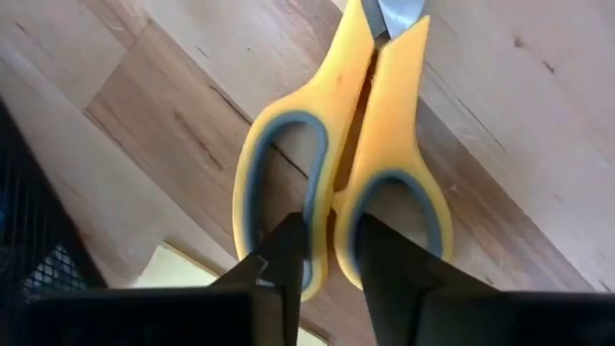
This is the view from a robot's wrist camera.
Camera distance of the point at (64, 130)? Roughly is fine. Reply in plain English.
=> 11 centimeters or so.
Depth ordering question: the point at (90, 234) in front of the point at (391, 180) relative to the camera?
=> no
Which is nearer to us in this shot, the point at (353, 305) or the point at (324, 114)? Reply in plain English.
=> The point at (324, 114), by the look of it.
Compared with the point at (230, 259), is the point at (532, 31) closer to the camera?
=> yes
